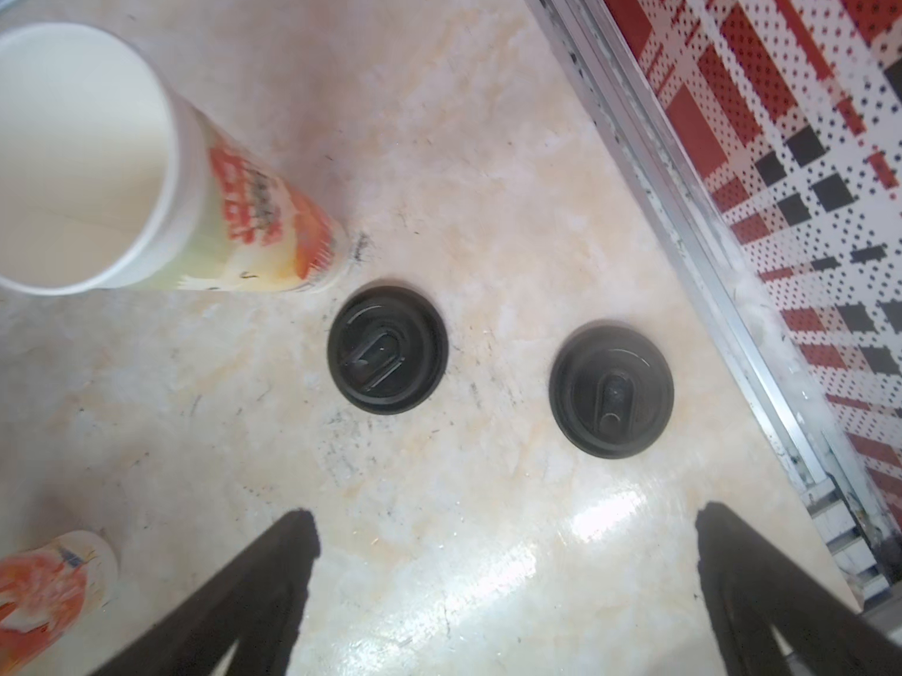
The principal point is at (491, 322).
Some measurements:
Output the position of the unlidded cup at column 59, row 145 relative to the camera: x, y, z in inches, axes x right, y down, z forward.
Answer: -7.0, -2.5, 6.2
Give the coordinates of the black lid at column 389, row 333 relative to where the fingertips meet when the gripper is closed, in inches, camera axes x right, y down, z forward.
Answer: -3.2, -1.5, 7.6
